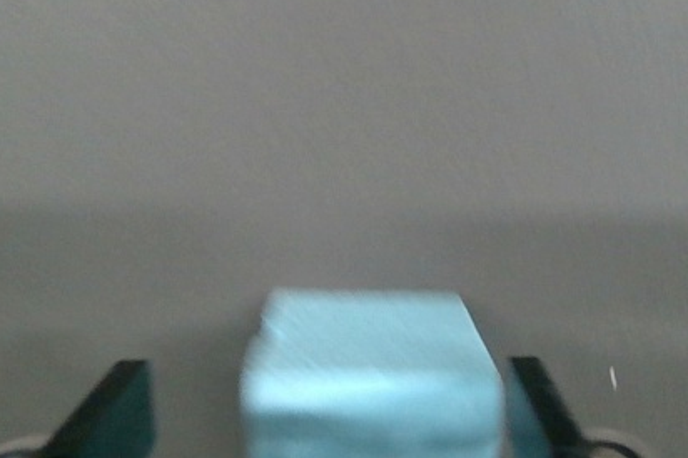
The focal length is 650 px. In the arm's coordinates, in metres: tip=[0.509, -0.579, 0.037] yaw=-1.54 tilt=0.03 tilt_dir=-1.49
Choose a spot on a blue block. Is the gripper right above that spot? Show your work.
Blue block: pixel (364, 422)
Going straight down, the gripper lands at: (331, 404)
Gap right in the picture ≈ 0.008 m
Gap up in the picture ≈ -0.002 m
Picture right, in the arm's axes = (cos(yaw), sin(yaw)) = (cos(-1.54), sin(-1.54)) = (0.031, -1.000)
Picture up, in the arm's axes = (-sin(yaw), cos(yaw)) = (1.000, 0.031)
Move = gap right · picture right + gap up · picture up = 0.008 · (0.031, -1.000) + (-0.002) · (1.000, 0.031) = (-0.002, -0.008) m
New position = tip + move = (0.509, -0.579) + (-0.002, -0.008) = (0.507, -0.587) m
Distance to move = √((-0.002)² + (-0.008)²) = 0.008 m
Lined up (within 0.02 m)? 0.008 < 0.02, so yes
